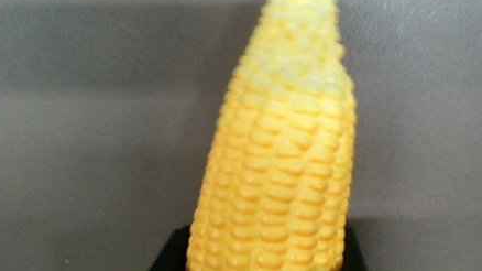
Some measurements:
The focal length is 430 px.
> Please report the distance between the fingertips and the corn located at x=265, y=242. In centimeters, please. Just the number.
5.5
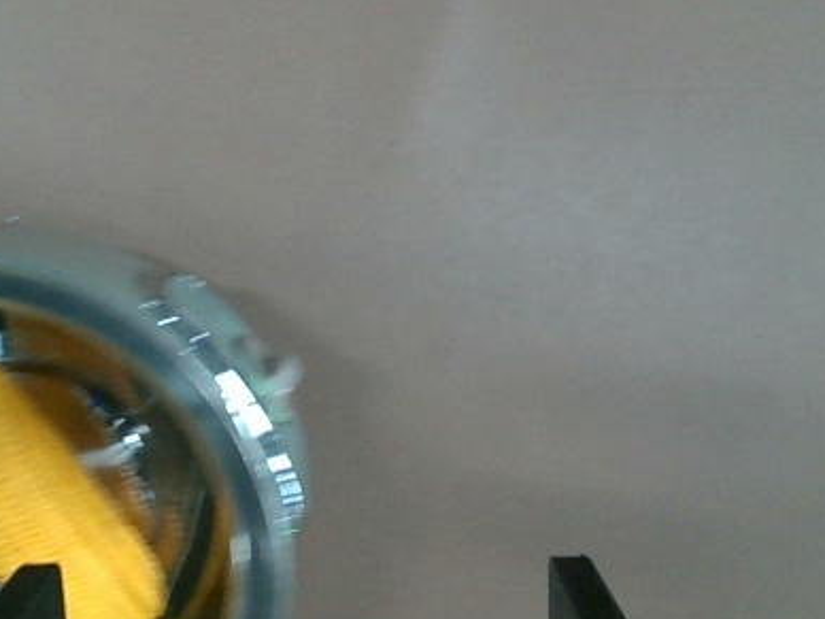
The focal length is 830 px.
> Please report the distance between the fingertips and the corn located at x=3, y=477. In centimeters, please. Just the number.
16.1
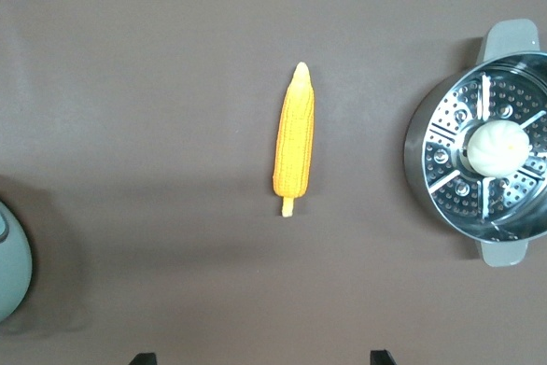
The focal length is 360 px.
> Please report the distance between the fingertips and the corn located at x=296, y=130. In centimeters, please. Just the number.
36.6
